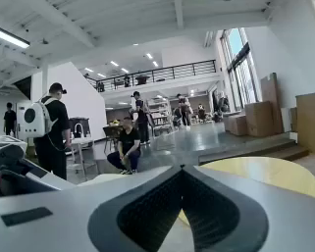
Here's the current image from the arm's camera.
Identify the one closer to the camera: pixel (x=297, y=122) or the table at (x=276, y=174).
The table at (x=276, y=174) is in front.
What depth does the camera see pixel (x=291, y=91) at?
I'd estimate 2.03 m.
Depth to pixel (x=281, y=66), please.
Roughly 2.14 m from the viewpoint.
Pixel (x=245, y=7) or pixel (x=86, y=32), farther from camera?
That's pixel (x=86, y=32).
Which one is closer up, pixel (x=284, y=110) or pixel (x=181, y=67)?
Pixel (x=284, y=110) is the nearer one.
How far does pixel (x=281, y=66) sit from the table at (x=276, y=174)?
2.85 m or so.
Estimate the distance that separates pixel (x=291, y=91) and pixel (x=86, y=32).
I get 4.15 m.
